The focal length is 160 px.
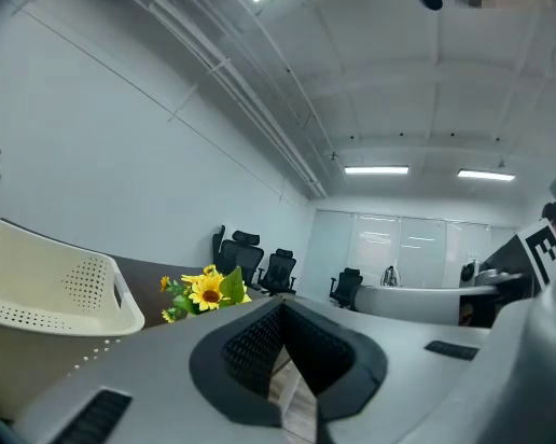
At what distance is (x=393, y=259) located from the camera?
2.911m

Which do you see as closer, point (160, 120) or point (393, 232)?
point (160, 120)

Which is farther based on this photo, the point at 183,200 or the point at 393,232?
the point at 393,232

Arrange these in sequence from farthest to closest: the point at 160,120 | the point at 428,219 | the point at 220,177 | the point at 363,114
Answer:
the point at 428,219, the point at 363,114, the point at 220,177, the point at 160,120

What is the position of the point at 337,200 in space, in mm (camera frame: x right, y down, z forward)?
(1495, -522, 3882)

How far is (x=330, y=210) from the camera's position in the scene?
3920mm

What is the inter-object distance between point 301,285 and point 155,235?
3191 mm

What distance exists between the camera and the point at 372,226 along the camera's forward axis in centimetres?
331.6

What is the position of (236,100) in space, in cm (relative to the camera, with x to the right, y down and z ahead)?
(-54.2, -152.9, 172.9)

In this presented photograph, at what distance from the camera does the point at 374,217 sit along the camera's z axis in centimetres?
334.1

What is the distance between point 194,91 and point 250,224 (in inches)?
81.77

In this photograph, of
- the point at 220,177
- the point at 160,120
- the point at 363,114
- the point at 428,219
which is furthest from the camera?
the point at 428,219

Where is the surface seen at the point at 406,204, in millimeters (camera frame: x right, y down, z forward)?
(2883, -373, 3033)

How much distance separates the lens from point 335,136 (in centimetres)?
310.1

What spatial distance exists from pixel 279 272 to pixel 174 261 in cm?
168.7

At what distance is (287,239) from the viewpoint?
3.583 m

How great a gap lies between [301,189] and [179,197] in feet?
9.207

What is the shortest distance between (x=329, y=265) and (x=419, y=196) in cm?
263.3

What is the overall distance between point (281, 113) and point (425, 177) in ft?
11.636

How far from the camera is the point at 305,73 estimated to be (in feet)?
6.438

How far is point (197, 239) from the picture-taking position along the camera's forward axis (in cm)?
194.4

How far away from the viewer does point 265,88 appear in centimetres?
225.2

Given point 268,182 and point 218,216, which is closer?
point 218,216
